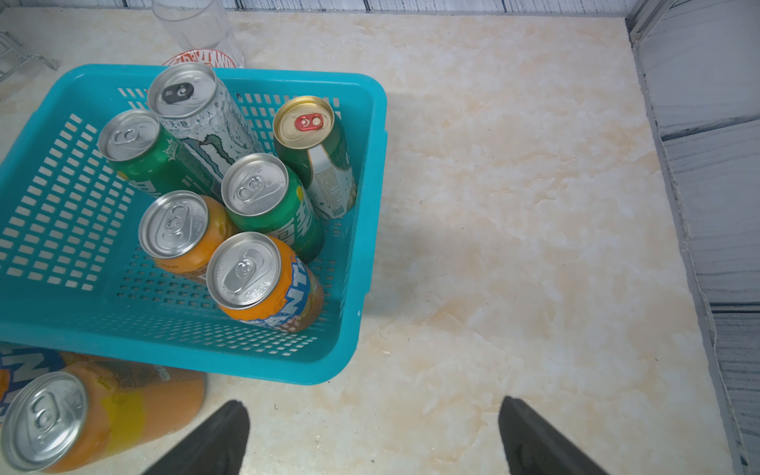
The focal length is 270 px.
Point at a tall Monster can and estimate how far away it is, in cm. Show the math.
Location: (193, 106)
Edge pixels: (178, 138), (231, 96)
Size in pixels = sqrt((231 - 178)^2 + (138 - 96)^2) = 68 px
Actual size: about 5.0 cm
Distance from the camera = focal length * actual size / size in pixels = 270 * 5.0 / 68 = 19.9 cm
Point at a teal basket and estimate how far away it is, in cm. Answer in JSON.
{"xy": [88, 297], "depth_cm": 29.1}
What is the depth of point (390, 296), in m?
0.29
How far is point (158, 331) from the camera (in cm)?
22.4
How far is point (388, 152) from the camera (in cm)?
34.7
